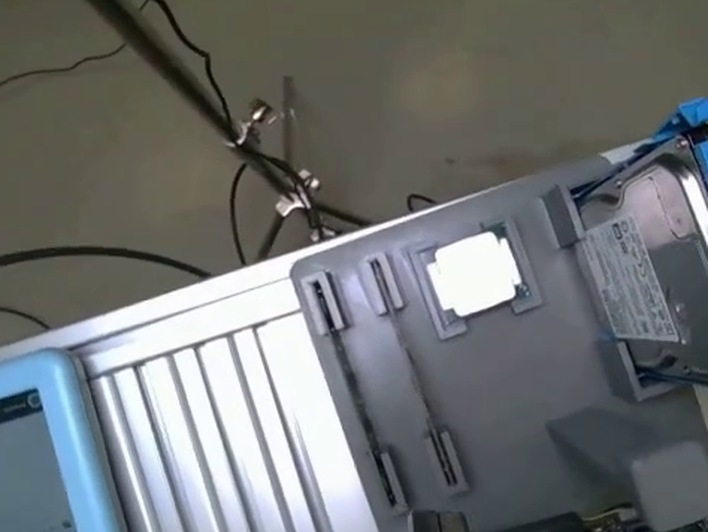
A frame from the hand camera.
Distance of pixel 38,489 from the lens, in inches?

about 13.3 inches

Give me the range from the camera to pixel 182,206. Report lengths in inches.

about 49.5 inches

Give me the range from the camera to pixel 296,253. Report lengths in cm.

about 37.0 centimetres

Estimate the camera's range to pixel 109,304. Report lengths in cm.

about 125.0 centimetres

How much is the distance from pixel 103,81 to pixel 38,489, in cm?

about 115.6 centimetres

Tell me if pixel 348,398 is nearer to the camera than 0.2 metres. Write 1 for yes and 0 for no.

0

